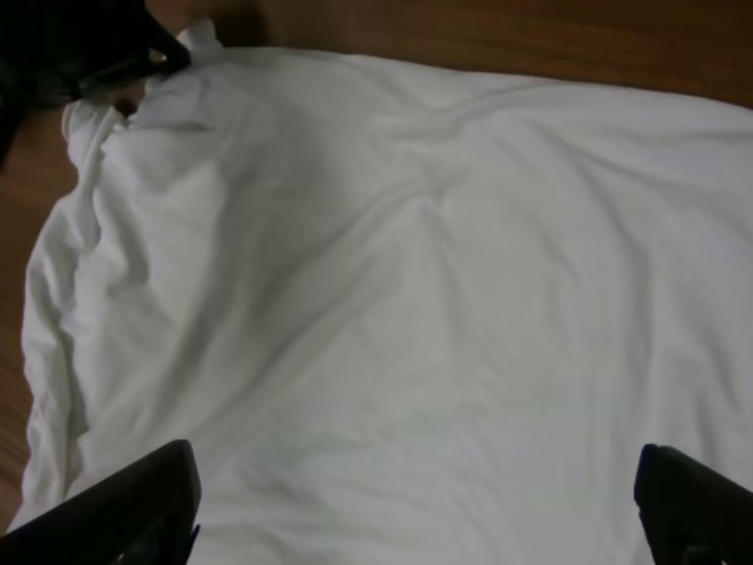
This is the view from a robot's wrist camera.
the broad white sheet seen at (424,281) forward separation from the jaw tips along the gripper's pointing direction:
0.257 m
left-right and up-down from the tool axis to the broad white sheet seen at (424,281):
0.005 m to the left / 0.079 m down
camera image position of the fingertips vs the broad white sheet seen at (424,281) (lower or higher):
lower
